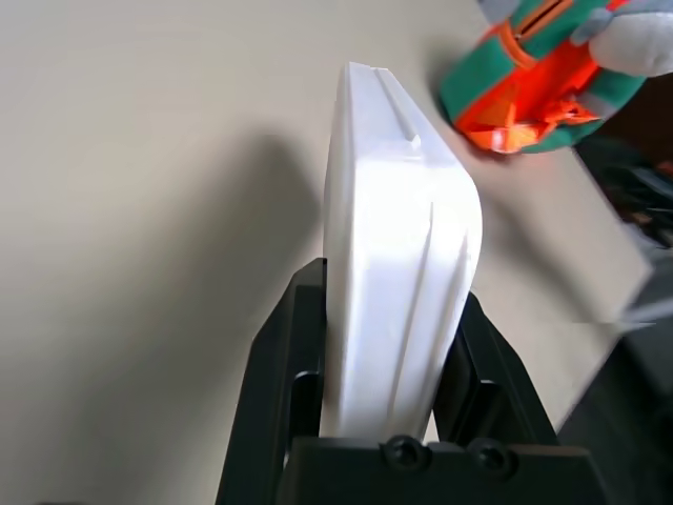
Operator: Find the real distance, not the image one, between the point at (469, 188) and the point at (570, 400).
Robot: 0.350m.
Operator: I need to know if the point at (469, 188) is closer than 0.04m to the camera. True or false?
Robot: False.
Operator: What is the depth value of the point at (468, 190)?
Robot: 0.079m.
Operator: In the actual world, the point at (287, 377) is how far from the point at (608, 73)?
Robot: 0.449m.
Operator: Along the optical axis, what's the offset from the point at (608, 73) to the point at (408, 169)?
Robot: -0.308m.
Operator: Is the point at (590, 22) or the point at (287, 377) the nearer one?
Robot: The point at (287, 377).
